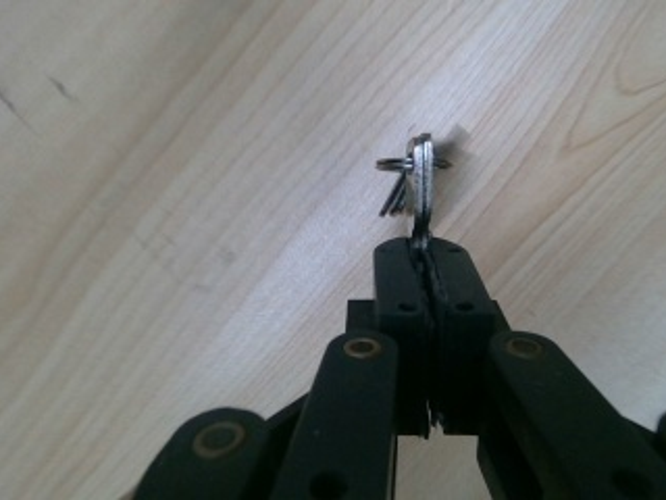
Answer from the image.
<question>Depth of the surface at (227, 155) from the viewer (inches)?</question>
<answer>Close to 7.1in.</answer>
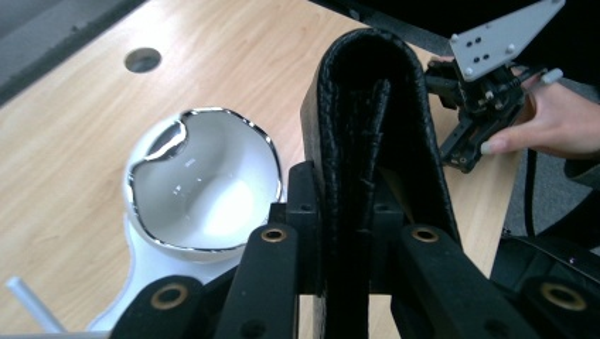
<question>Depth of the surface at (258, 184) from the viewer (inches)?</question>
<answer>Close to 12.6in.</answer>
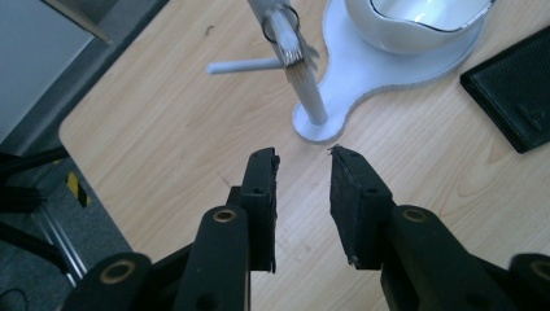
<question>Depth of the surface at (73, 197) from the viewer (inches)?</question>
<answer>Close to 47.0in.</answer>
